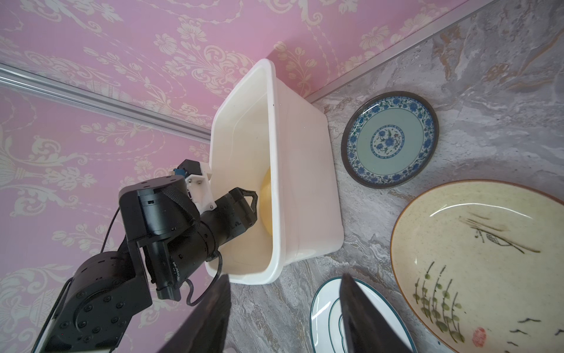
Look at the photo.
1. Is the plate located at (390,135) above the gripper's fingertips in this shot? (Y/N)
Y.
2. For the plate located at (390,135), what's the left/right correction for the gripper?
17.8 cm right.
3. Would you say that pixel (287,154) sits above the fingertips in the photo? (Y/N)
Y.
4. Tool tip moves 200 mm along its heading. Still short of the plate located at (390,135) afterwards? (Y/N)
Y
